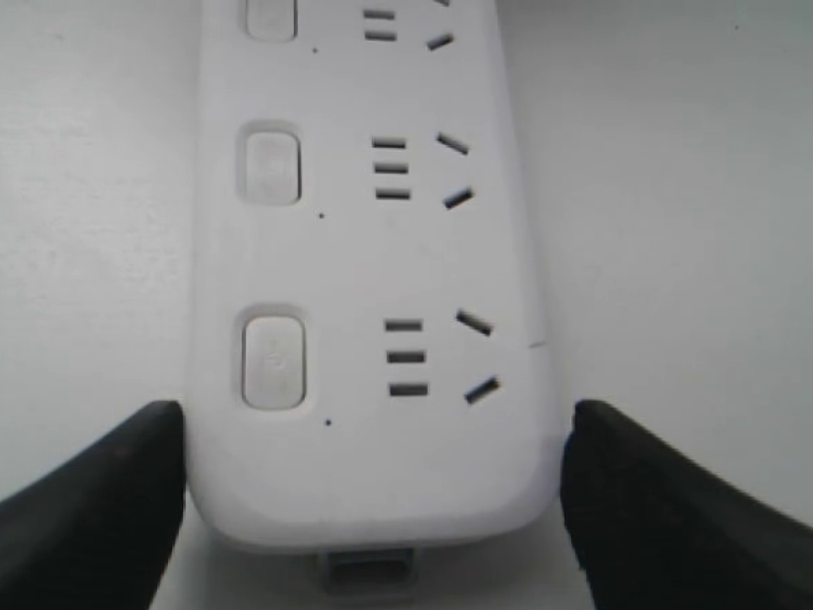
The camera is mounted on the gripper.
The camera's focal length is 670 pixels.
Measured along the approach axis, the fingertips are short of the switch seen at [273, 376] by 5 millimeters.
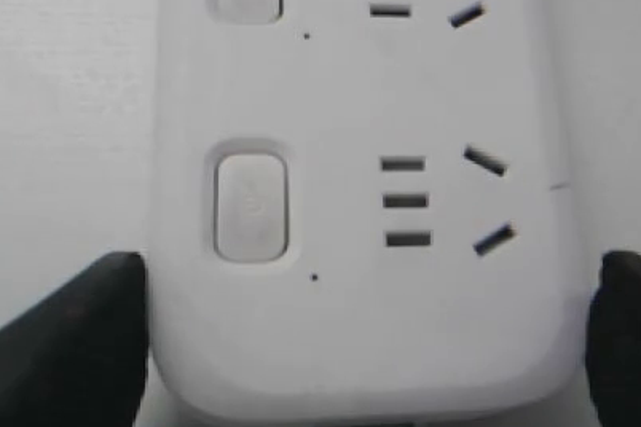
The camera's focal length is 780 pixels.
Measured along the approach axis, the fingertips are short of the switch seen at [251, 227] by 7 millimeters.
